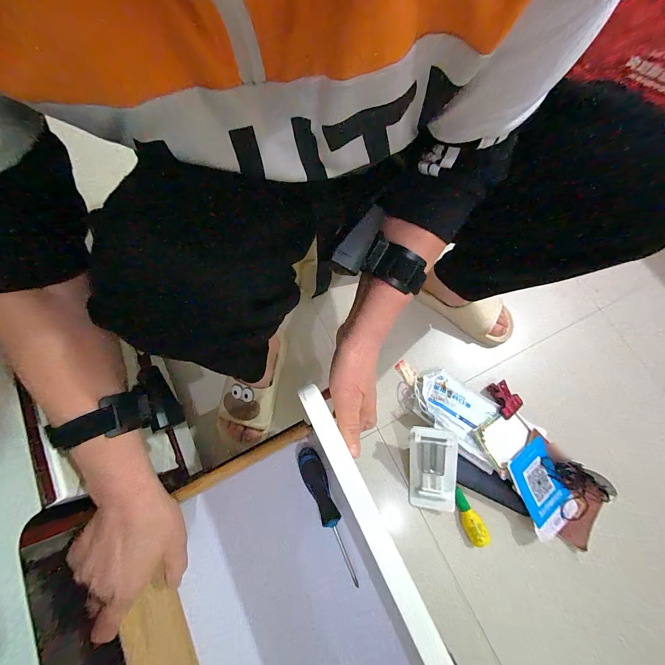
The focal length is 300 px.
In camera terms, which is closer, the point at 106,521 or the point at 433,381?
the point at 106,521

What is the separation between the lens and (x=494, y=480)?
0.538 meters

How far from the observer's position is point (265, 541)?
40.0 centimetres

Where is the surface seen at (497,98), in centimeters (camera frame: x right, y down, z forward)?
(10.4, -14.8, 18.7)

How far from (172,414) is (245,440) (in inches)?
10.16

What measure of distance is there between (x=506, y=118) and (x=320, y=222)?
15.1 cm

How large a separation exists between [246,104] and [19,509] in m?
0.324

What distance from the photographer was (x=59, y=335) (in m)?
0.244

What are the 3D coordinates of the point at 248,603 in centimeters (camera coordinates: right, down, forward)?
(-10.3, 33.1, 36.2)

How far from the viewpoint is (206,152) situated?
19.7cm

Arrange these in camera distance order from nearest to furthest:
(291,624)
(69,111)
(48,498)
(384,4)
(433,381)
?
1. (384,4)
2. (69,111)
3. (48,498)
4. (291,624)
5. (433,381)

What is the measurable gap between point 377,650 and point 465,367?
488 millimetres

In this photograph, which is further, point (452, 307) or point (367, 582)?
point (452, 307)

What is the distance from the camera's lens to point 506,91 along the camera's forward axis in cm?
18.3

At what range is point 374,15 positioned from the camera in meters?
0.141

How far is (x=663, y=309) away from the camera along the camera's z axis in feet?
2.192

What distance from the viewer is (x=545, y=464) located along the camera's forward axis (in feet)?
1.840

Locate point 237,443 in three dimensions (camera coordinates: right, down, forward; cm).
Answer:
(-17.6, 20.5, 54.7)

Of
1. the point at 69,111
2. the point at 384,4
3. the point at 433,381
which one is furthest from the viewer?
the point at 433,381

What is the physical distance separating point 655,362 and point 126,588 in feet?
3.293

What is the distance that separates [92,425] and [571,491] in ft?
2.490

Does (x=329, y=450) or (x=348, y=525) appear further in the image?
(x=348, y=525)

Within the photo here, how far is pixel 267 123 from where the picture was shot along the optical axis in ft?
0.652
